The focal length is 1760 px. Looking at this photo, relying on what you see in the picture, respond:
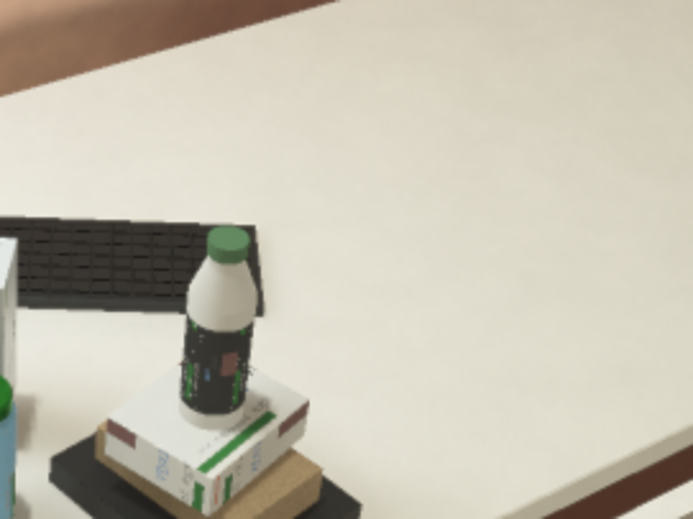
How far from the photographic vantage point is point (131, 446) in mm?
1333

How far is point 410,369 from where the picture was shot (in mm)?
1593

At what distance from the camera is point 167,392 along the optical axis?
1366 mm

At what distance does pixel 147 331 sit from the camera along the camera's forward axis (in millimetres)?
1590

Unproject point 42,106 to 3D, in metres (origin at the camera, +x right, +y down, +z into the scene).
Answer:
(-0.325, -0.165, 1.874)

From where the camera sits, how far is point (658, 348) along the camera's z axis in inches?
65.46

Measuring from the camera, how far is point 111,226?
1.689 m

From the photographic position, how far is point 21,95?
1886mm

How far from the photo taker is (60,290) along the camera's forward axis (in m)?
1.595

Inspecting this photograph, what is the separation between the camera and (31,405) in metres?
1.488
